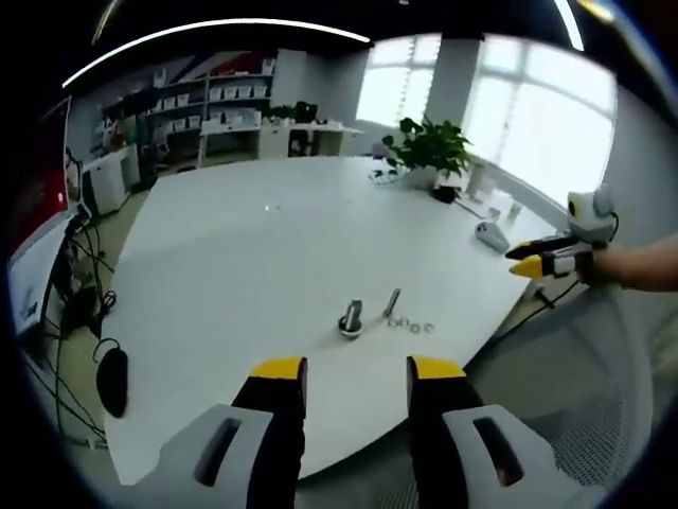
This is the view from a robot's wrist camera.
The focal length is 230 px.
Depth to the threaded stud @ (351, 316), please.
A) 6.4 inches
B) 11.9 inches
B)
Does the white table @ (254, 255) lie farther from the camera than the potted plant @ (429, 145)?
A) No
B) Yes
A)
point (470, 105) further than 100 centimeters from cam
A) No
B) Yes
B)
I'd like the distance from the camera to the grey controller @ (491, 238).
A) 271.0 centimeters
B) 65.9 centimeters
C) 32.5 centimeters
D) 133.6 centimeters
B)
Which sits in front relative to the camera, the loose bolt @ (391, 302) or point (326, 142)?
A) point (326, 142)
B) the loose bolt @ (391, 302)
B)
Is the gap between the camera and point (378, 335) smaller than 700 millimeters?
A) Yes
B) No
A)
